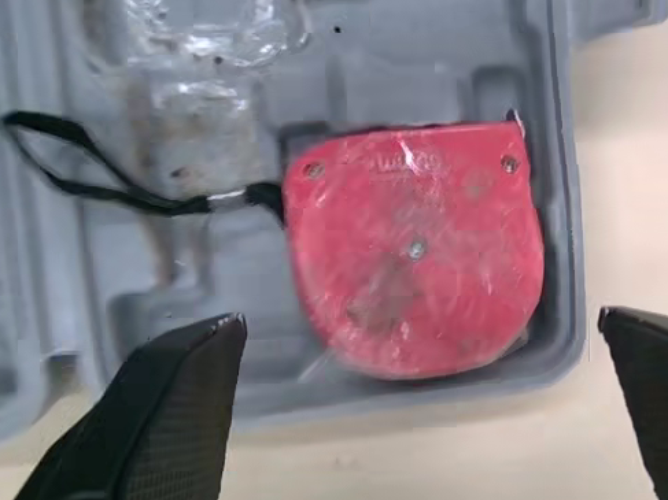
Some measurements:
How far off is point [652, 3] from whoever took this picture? 12.0 cm
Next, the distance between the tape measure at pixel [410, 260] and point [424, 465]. 5.8 cm
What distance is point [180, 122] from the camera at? 13.9 cm
